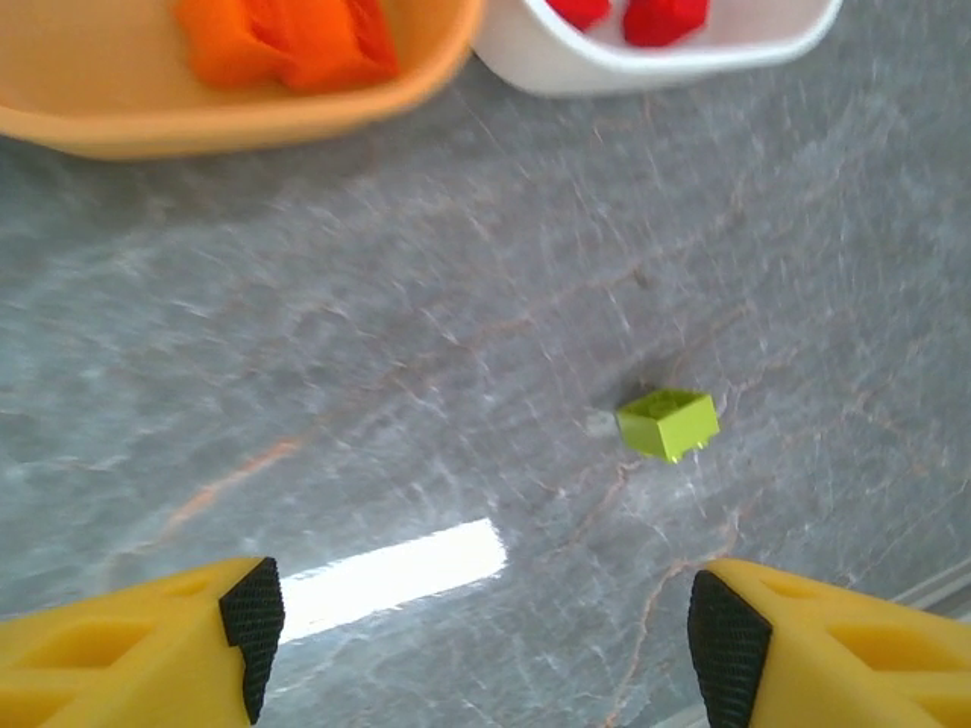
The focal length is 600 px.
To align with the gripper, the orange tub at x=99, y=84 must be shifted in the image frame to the right.
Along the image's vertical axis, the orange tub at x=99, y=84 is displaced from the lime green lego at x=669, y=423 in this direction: up.
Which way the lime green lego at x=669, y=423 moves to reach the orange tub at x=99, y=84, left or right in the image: left.
